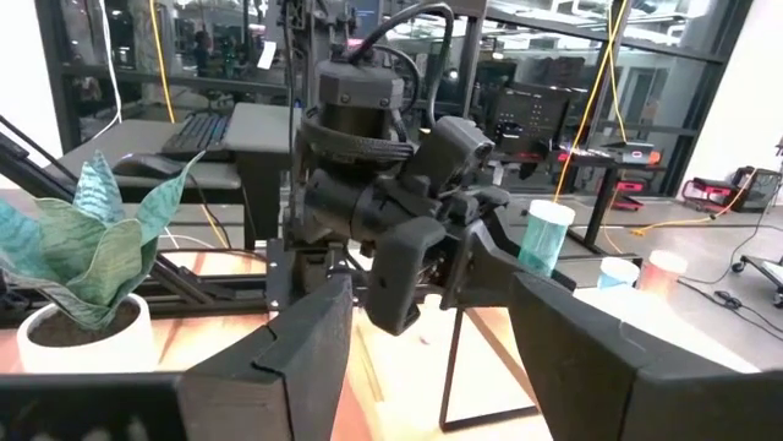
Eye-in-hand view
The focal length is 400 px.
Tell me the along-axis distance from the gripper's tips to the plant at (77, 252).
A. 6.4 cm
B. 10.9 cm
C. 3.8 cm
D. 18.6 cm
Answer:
D.
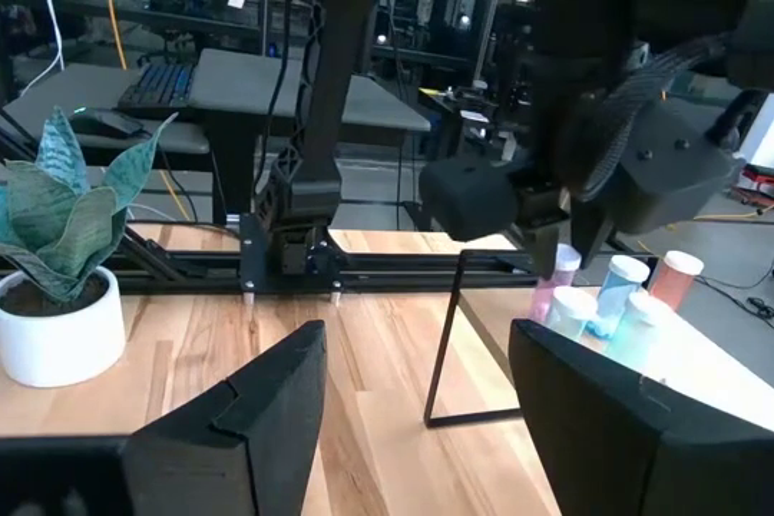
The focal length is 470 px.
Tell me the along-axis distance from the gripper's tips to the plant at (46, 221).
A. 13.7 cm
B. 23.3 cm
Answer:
B.
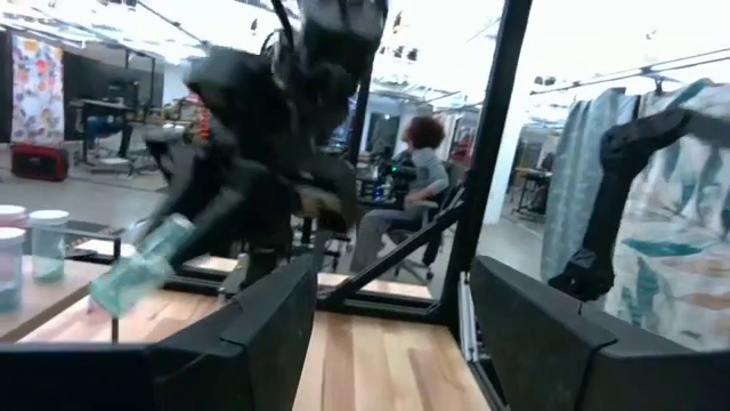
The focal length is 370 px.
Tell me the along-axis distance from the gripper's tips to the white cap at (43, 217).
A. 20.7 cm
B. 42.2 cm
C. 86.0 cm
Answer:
A.
